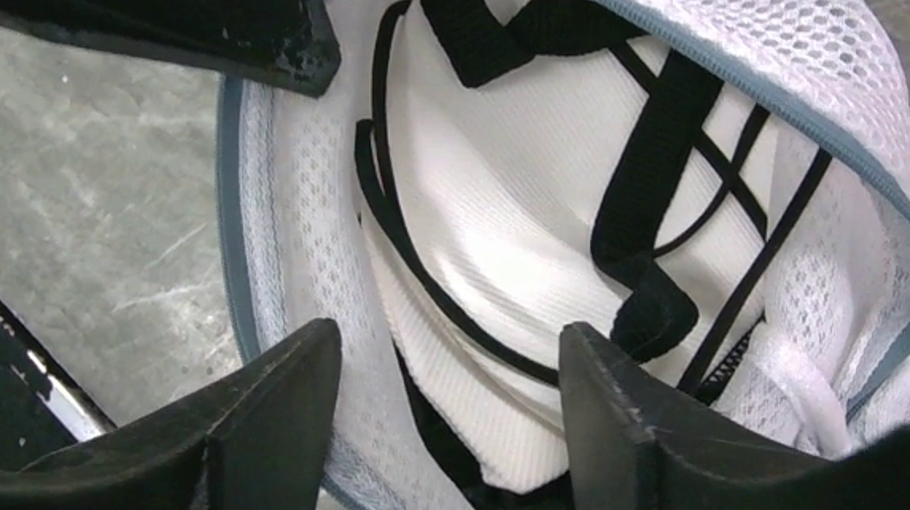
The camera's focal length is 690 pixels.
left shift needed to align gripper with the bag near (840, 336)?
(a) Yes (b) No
b
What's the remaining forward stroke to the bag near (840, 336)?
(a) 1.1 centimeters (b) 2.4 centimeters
a
